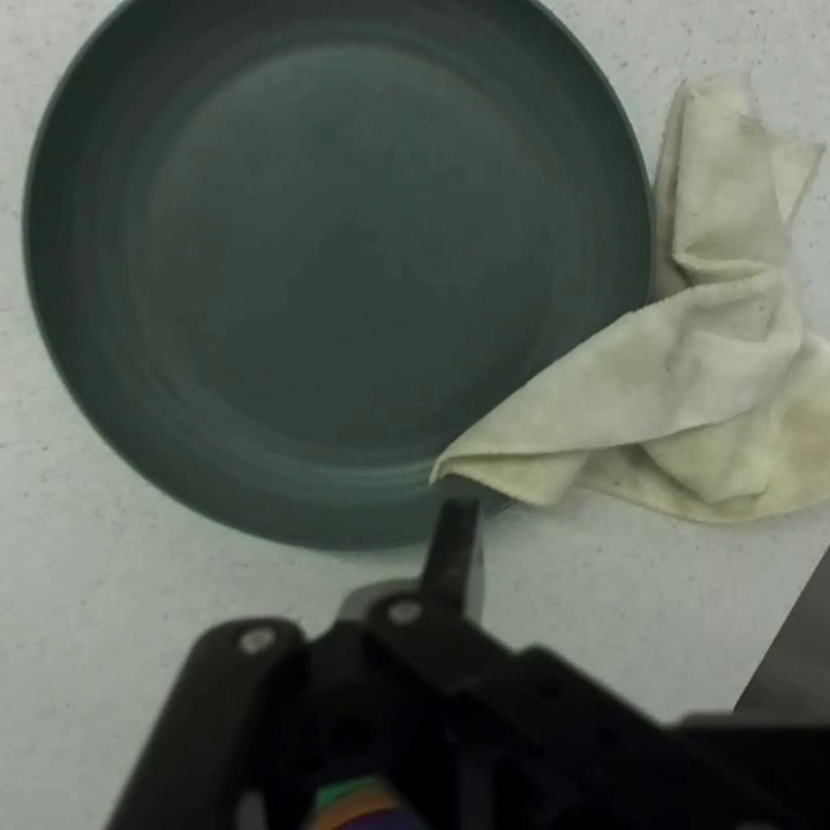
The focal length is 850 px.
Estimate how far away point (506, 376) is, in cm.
40.6
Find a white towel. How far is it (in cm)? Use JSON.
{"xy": [706, 416], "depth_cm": 40.4}
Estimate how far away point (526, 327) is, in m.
0.40
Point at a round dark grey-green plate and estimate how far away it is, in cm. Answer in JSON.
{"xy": [337, 220], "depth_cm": 36.6}
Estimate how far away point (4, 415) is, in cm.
36.5
